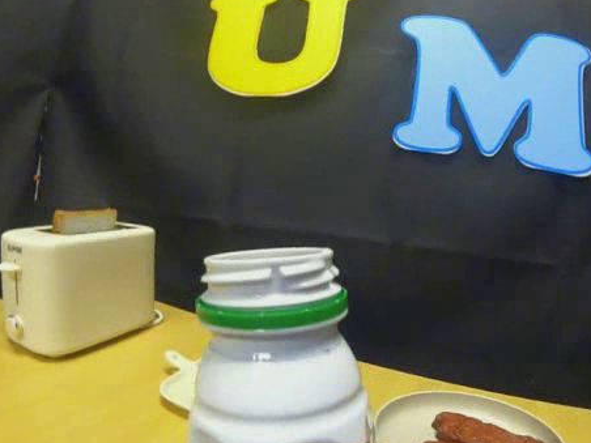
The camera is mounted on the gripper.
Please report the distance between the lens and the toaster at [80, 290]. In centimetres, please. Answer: 54.7 cm
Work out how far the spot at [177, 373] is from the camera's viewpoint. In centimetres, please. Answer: 48.1 cm
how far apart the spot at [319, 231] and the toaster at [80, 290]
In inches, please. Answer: 17.5 in
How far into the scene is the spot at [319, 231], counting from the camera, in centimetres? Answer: 80.8 cm
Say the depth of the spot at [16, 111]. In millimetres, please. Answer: 1015 mm
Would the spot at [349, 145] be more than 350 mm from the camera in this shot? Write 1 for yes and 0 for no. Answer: 1
